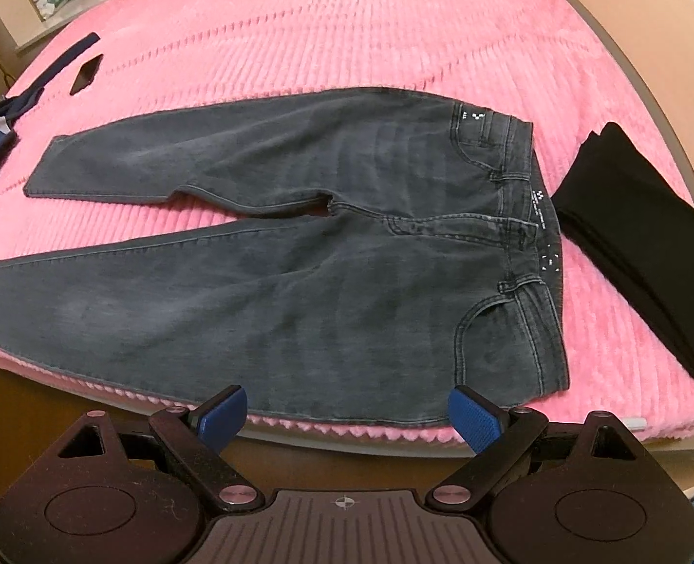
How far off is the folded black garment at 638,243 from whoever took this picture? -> 14.0 inches
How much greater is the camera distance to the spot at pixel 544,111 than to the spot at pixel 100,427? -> 16.8 inches
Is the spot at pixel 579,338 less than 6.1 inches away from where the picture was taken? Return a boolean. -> False
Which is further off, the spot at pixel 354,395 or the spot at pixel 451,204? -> The spot at pixel 451,204
